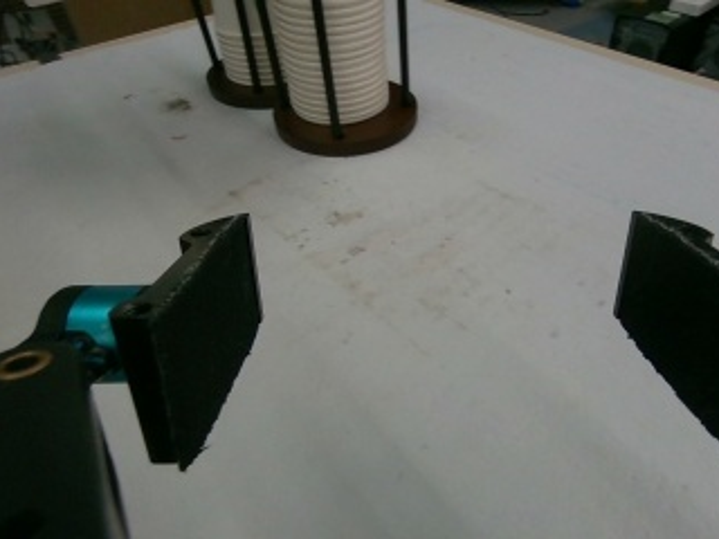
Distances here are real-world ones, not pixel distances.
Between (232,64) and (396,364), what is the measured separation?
0.987 feet

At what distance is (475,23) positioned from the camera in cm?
51.8

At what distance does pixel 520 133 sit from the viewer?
34.5cm

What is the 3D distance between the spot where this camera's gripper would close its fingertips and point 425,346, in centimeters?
11.0

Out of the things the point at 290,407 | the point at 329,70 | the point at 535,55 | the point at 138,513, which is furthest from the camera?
the point at 535,55

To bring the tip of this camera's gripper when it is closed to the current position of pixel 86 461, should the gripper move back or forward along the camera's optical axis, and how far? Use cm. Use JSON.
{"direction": "back", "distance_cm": 5.8}

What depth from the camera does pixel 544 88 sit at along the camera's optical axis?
1.294 ft

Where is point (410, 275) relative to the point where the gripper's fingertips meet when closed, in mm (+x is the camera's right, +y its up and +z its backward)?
(8, 4, -139)

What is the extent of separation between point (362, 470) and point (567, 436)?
79mm

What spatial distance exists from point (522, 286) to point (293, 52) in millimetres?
212

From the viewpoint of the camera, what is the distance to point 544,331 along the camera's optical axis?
0.22 metres

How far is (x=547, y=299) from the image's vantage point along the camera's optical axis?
0.755 ft

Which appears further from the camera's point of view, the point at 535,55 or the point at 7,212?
the point at 535,55

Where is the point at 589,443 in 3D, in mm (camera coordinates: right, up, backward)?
(87, -66, -178)

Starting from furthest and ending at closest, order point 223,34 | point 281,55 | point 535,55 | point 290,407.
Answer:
point 535,55 → point 223,34 → point 281,55 → point 290,407

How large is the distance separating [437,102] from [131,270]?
25.7 cm

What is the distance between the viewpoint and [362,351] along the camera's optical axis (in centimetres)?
21.8

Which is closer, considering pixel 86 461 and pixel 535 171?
pixel 86 461

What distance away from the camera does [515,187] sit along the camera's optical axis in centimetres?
29.8

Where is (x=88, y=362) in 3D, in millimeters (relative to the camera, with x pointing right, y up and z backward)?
(-42, -14, -79)

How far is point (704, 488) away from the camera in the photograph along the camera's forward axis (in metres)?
0.16

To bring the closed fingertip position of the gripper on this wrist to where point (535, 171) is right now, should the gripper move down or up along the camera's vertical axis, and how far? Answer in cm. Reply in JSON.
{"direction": "up", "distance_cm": 7.0}

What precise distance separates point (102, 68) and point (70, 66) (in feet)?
0.11

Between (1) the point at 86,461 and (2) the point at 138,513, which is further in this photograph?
(2) the point at 138,513

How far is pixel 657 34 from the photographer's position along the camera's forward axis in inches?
51.35

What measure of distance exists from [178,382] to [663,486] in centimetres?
17.2

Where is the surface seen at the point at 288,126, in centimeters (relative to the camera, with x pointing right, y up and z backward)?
(-4.9, 10.1, -35.1)
